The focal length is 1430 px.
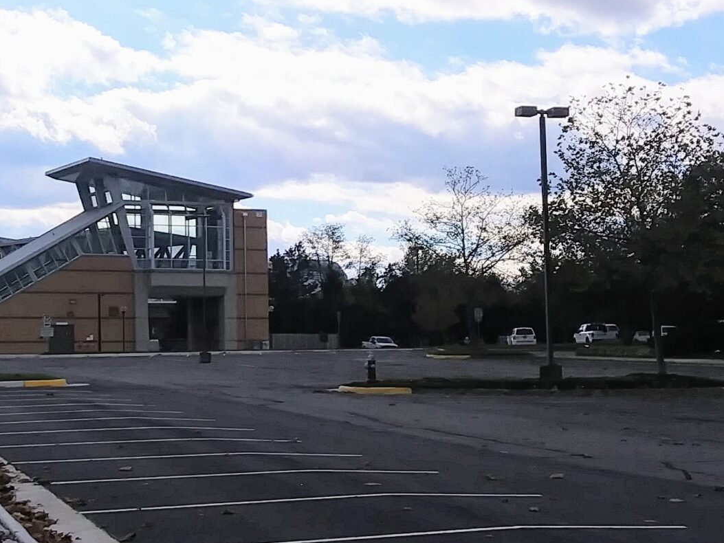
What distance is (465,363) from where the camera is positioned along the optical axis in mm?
55112

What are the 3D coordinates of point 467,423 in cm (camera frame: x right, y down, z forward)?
(174, 253, 2384)

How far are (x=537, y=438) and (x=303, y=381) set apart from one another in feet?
69.3

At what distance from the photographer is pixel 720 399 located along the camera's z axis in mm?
32206

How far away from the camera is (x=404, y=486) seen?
561 inches

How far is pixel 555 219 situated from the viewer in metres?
37.2

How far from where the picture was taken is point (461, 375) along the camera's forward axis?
4220cm

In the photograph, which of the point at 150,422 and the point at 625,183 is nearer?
the point at 150,422

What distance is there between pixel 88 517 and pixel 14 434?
981 cm

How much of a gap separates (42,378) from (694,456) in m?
28.7

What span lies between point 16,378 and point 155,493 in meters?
30.4

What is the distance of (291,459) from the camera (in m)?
17.1

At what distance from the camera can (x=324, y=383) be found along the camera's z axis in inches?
1552

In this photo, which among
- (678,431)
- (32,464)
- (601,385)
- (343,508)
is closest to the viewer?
(343,508)

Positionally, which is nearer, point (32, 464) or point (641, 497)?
point (641, 497)

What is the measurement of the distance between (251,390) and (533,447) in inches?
702

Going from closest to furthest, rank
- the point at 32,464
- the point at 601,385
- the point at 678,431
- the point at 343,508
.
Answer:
the point at 343,508 < the point at 32,464 < the point at 678,431 < the point at 601,385

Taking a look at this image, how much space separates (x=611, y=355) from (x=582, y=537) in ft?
164

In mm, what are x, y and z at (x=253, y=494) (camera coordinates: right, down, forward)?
(-1055, 2161, 13794)

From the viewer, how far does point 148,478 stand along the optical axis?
15.3 m

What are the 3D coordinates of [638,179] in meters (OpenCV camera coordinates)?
(7.05, -2.36, 36.85)

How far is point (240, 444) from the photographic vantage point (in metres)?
19.3

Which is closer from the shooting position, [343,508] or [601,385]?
[343,508]
